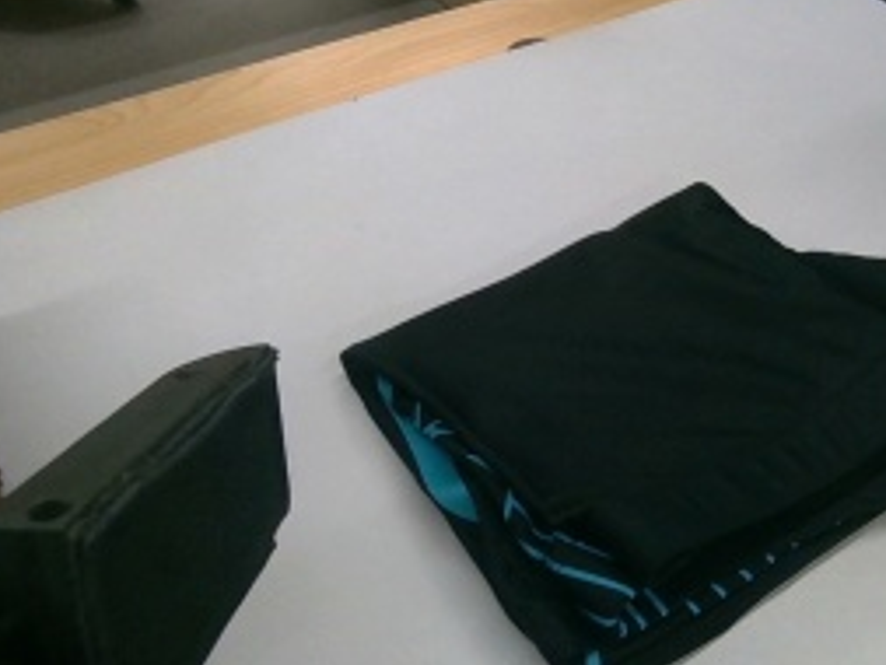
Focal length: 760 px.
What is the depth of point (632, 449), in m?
0.251
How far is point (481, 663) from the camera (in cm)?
23.1
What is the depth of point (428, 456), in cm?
26.1
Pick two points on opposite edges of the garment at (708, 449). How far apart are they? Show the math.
Real size ≈ 15.8 cm
Opposite edges: (567, 245), (794, 573)
Size in the image = √((794 − 567)² + (573 − 245)²) = 399 px
